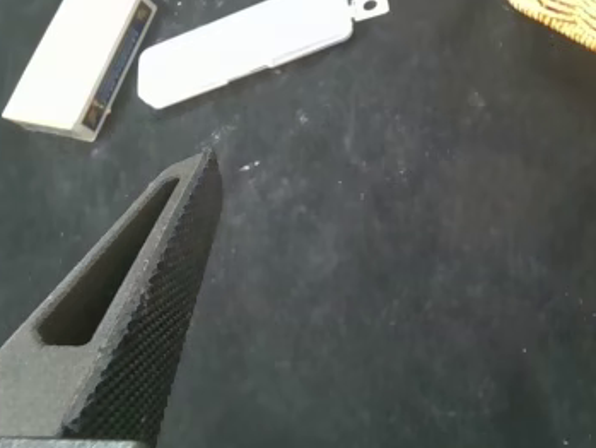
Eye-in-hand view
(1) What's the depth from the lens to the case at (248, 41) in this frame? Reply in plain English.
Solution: Somewhere near 0.304 metres.
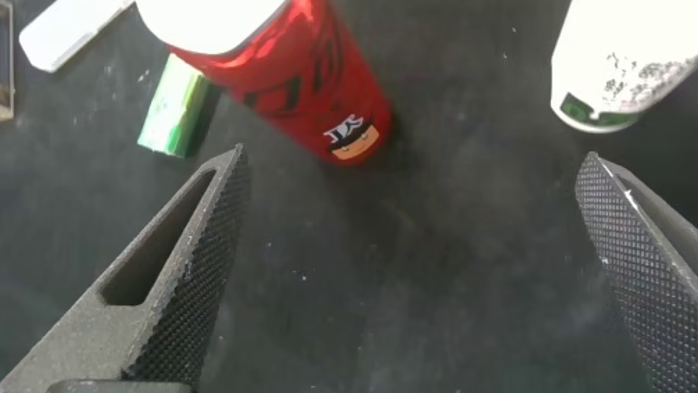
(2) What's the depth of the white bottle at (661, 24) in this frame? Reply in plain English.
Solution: Somewhere near 0.142 metres.
